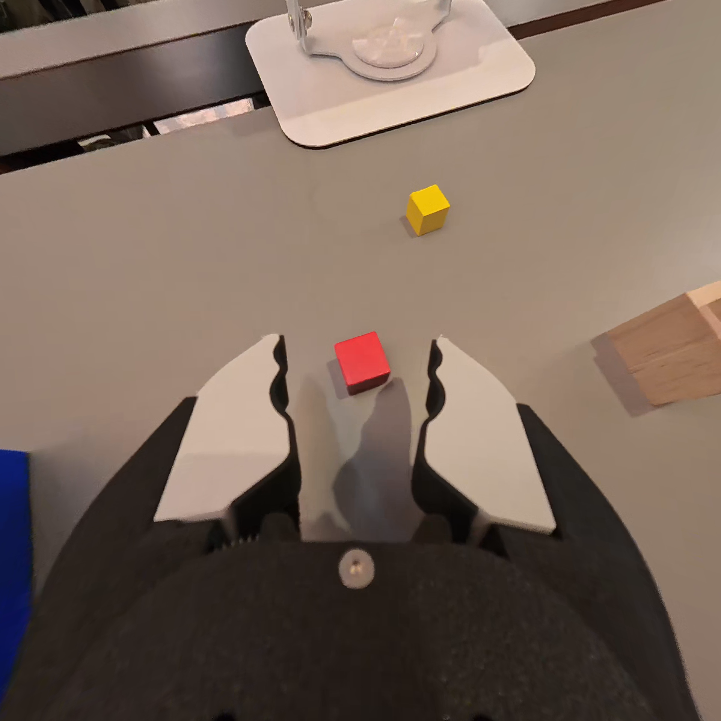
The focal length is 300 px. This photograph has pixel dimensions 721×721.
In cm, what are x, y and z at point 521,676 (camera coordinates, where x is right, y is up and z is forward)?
(2.1, -4.1, 3.9)

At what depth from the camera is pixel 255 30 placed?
0.906ft

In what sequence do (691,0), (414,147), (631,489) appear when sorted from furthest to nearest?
(691,0) > (414,147) > (631,489)

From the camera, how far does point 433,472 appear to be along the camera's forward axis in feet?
0.229

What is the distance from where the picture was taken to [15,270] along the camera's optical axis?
0.207m

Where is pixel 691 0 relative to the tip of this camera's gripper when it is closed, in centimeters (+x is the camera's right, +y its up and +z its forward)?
(32.1, 33.9, 14.9)

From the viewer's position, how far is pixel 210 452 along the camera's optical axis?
7.2cm

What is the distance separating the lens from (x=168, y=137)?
24.3 cm

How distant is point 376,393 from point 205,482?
126mm

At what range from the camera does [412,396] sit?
0.183 m

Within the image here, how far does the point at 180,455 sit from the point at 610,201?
309 mm

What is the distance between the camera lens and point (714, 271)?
20.7 centimetres

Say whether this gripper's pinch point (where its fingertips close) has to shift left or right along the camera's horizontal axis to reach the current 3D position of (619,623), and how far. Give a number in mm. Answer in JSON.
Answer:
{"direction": "right", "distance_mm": 41}

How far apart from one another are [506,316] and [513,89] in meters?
0.209

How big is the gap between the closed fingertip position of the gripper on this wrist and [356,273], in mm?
81

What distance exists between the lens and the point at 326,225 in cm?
21.9

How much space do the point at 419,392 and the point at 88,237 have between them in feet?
0.838

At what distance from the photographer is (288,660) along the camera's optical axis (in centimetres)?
4.0

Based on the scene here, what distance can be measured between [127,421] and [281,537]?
173 mm

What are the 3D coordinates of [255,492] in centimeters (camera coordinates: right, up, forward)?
(-2.2, -2.8, 6.4)

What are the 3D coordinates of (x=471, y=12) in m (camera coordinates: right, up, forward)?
(0.104, 0.326, 0.283)

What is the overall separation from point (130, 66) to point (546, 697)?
17.42 inches

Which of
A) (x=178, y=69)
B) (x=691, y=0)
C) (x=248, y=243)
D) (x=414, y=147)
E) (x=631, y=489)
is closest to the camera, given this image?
(x=631, y=489)

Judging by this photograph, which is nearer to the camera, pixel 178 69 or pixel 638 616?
pixel 638 616

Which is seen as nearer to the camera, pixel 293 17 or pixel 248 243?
pixel 248 243

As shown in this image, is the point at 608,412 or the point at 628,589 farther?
the point at 608,412

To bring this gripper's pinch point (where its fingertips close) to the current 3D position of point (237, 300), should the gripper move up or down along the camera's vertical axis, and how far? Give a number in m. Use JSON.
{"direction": "up", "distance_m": 0.030}
